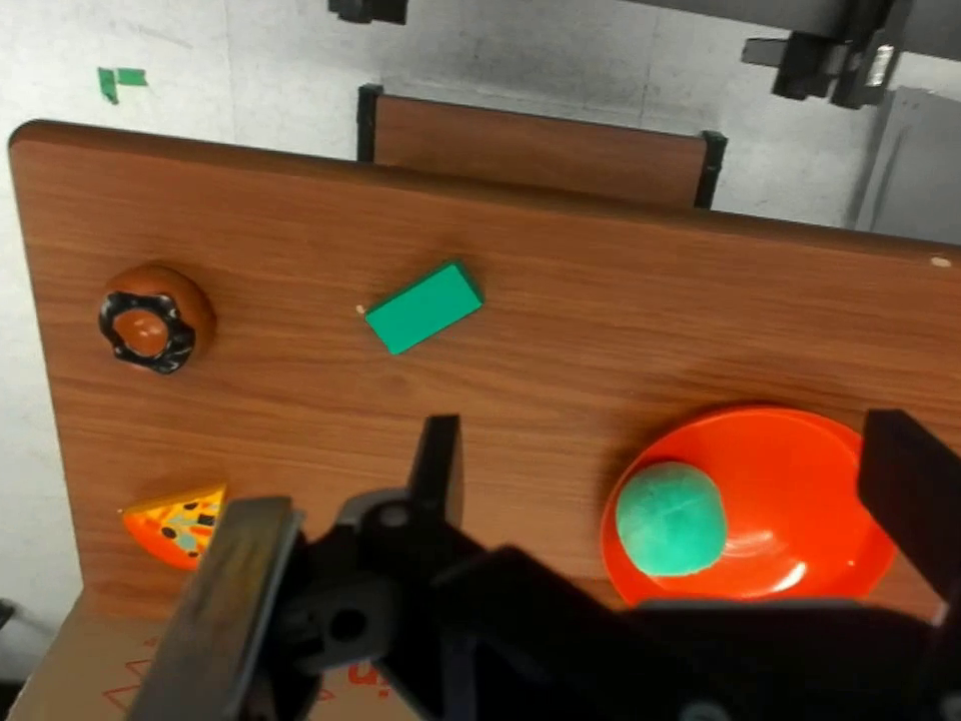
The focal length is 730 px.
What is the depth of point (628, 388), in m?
0.434
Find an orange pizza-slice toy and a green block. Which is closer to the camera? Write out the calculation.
Orange pizza-slice toy: pixel (169, 522), depth ≈ 47.2 cm
Green block: pixel (440, 298), depth ≈ 39.5 cm
Depths: 39.5 < 47.2
Answer: green block
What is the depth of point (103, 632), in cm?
53.5
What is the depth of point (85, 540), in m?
0.502
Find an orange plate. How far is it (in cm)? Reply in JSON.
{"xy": [806, 549], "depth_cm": 47.7}
